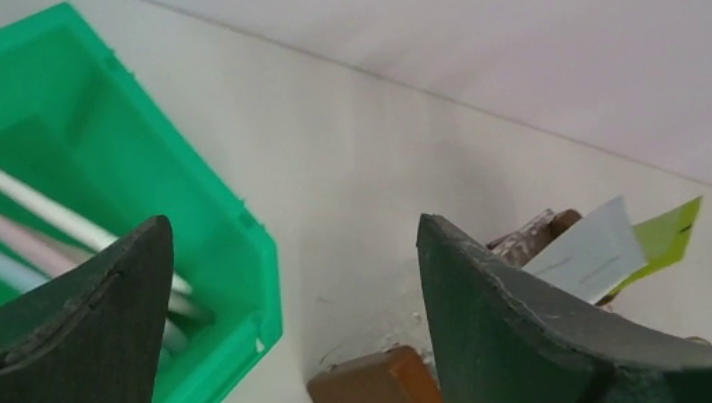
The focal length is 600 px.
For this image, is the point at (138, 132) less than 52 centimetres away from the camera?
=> Yes.
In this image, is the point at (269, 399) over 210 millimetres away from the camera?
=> Yes.
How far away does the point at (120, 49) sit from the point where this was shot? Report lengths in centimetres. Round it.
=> Approx. 34 centimetres.
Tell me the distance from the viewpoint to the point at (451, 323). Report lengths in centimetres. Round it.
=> Approx. 12 centimetres.
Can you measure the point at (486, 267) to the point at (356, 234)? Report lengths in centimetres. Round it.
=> Approx. 28 centimetres.
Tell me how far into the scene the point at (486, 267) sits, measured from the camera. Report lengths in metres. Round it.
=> Approx. 0.11 metres.
